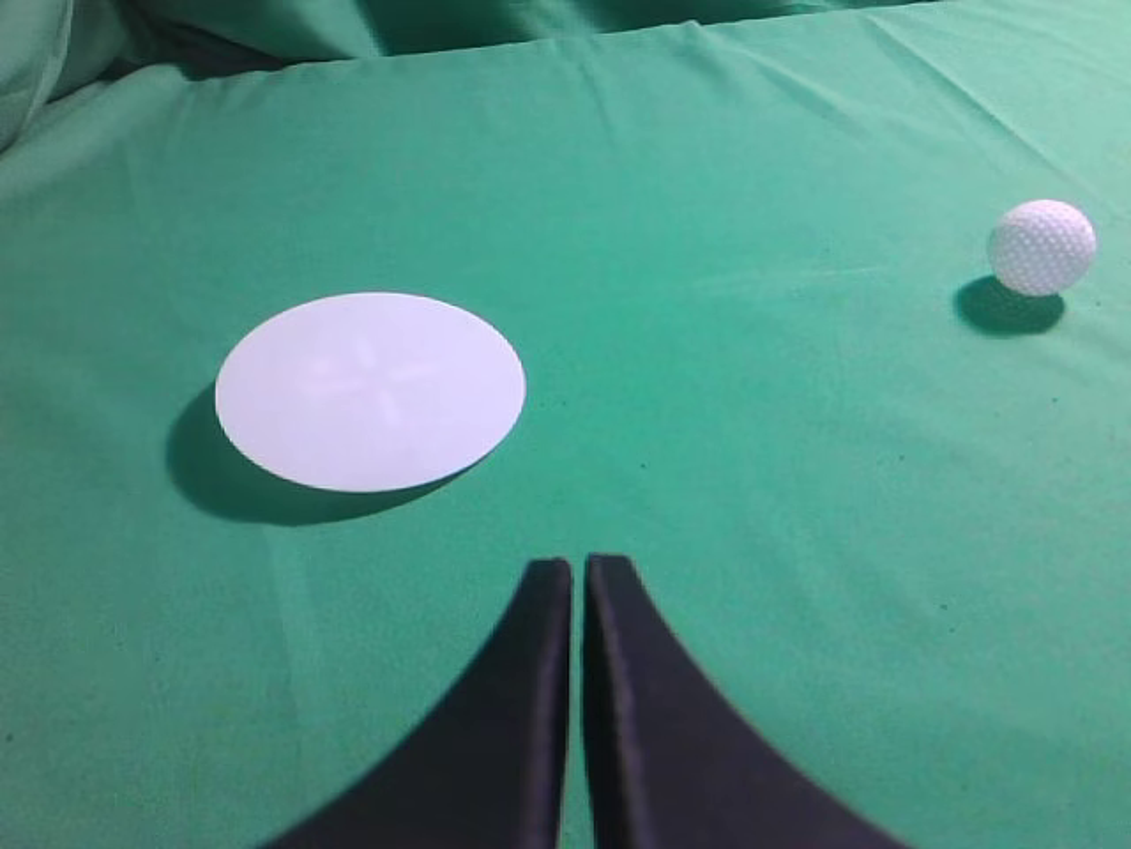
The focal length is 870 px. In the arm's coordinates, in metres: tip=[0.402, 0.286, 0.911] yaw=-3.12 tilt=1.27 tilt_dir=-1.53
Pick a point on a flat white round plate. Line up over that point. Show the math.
Flat white round plate: pixel (368, 391)
Spot straight below the gripper: below the image
Gap right in the image ~ -0.088 m
Gap up in the image ~ 0.193 m
Image right, in the arm's axes = (cos(yaw), sin(yaw)) = (cos(-3.12), sin(-3.12)) = (-1.000, -0.022)
Image up, in the arm's axes = (-sin(yaw), cos(yaw)) = (0.022, -1.000)
Move = gap right * image right + gap up * image up = -0.088 * (-1.000, -0.022) + 0.193 * (0.022, -1.000) = (0.092, -0.191) m
Target = tip + move = (0.402, 0.286) + (0.092, -0.191) = (0.494, 0.095) m
Distance to move = sqrt(0.092**2 + (-0.191)**2) = 0.212 m
Lined up to begin with (within 0.02 m)? 0.212 >= 0.02, so no
